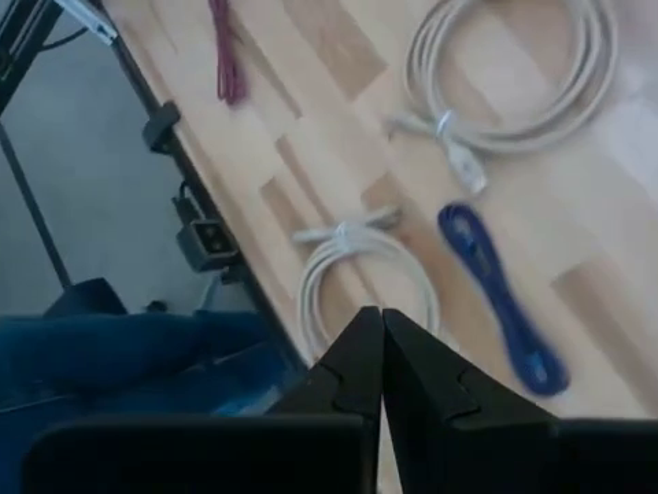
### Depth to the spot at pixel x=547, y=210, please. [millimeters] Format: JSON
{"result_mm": 344}

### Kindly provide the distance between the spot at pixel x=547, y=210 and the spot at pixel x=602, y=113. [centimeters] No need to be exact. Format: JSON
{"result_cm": 8}

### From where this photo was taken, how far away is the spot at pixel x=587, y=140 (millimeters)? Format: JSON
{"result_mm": 329}

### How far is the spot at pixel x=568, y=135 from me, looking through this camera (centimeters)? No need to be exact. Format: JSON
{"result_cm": 33}

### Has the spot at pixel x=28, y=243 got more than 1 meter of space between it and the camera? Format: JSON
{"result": true}

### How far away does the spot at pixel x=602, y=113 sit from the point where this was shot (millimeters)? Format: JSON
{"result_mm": 324}

